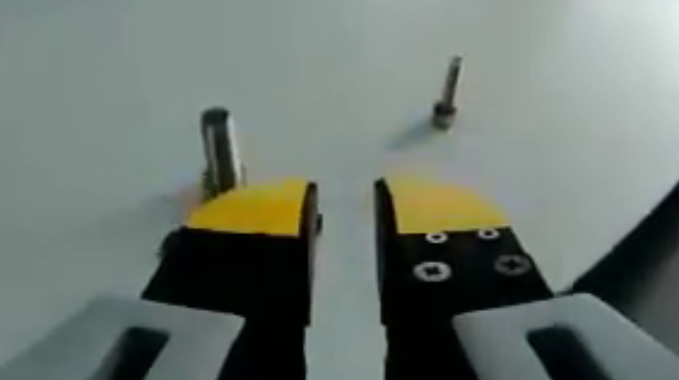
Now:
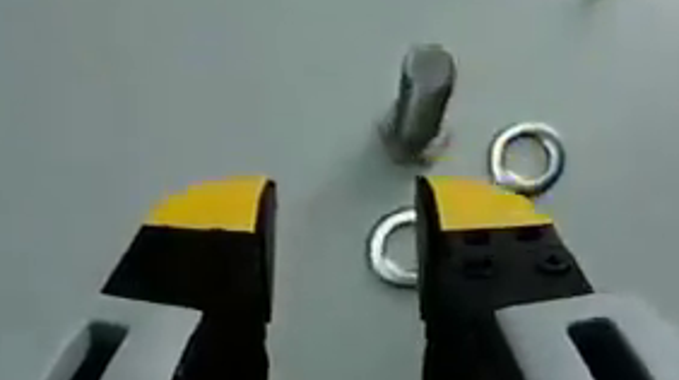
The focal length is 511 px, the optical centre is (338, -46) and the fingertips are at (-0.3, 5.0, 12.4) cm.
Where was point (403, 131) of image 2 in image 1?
[206, 172]
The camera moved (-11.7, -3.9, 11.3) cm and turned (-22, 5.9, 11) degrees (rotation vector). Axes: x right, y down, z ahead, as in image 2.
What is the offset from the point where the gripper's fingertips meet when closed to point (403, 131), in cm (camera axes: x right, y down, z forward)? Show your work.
In image 1: (206, 172)
Lens distortion: large, but it has little effect on this depth
Without the rotation = (206, 172) rotated by (22, -5.9, -11) degrees = (186, -8)
Parallax in x = 186 − 403 = -217 px
Pixels from centre = 186 − 338 = -152 px
Depth = (focal length × move right − pixels from centre × move ahead) ÷ parallax = (511 × (-11.7) − (-152) × 11.3) ÷ (-217) = (-5978.7 − (-1717.6)) ÷ (-217) = -4261.1 ÷ (-217) = 19.6 cm
Right of the camera ≈ 2.6 cm
Down from the camera ≈ 7.1 cm
Offset = (right, down, depth) − fingertips = (2.6, 7.1, 19.6) − (-0.3, 5.0, 12.4) = (2.9, 2.1, 7.2) cm
Between the fingers? no
